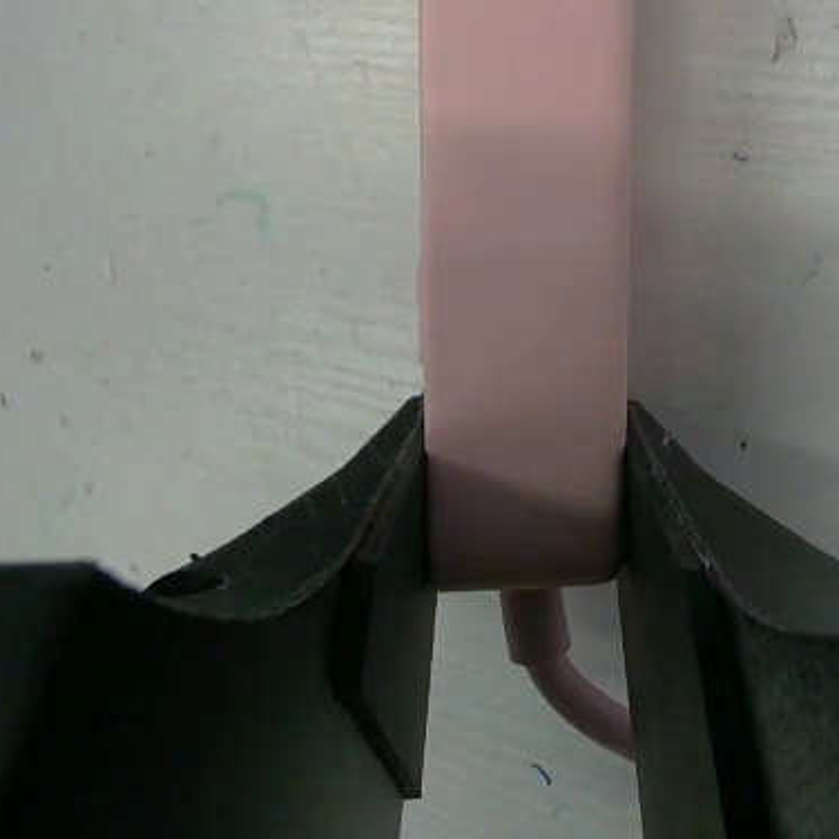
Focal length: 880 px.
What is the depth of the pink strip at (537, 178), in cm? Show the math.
Real size ~ 2.6 cm
Endpoints: (425, 178), (628, 178)
Size in the image = 628 - 425 = 203 px
Distance from the camera = focal length * real size / size in the image = 880 * 2.6 / 203 = 11.3 cm
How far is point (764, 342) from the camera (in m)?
0.15
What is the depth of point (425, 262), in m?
0.12
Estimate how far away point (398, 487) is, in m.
0.10
